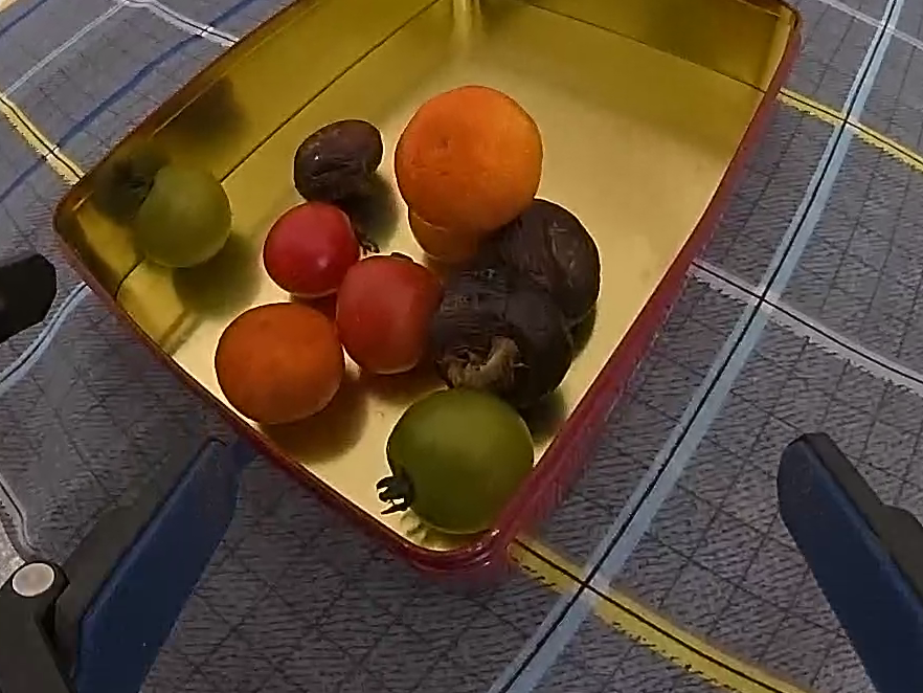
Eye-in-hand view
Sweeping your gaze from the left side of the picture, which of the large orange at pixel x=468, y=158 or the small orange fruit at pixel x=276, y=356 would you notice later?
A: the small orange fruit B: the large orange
B
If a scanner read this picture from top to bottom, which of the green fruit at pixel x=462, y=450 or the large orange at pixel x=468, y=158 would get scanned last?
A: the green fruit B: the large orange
A
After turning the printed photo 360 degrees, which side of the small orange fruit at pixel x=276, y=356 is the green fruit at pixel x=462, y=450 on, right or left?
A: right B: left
A
